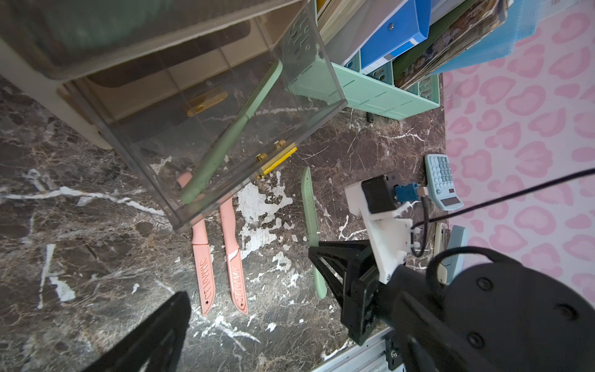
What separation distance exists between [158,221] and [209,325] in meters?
0.142

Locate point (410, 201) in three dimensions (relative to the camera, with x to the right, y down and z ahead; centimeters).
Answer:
(10.5, 1.4, 18.2)

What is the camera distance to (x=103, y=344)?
21.6cm

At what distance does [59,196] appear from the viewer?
20.3cm

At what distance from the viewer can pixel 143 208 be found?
23.8 cm

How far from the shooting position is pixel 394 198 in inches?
6.92

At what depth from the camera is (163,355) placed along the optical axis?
8.0 centimetres

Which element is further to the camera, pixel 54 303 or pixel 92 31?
pixel 54 303

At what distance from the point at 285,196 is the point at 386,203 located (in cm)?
18.3

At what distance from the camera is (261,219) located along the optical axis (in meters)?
0.312

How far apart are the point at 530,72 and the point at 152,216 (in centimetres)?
92.6

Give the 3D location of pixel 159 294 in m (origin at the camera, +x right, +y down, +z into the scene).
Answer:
(-0.153, 0.119, 0.243)

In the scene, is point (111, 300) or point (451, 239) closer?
point (111, 300)

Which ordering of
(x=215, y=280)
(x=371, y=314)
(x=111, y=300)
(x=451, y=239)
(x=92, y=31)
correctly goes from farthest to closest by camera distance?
(x=451, y=239), (x=215, y=280), (x=111, y=300), (x=371, y=314), (x=92, y=31)

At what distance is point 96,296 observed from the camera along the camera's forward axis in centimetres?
21.5

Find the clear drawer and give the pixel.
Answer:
[225,135]

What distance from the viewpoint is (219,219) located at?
0.280 metres

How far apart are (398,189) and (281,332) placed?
0.906 feet
